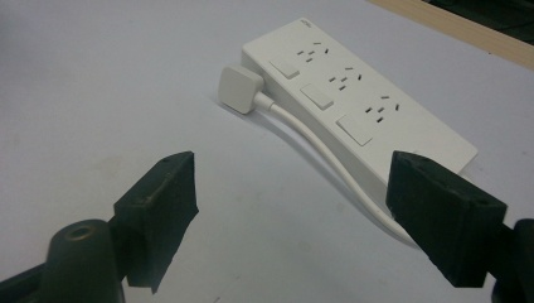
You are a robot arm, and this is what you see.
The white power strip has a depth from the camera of 0.23 metres.
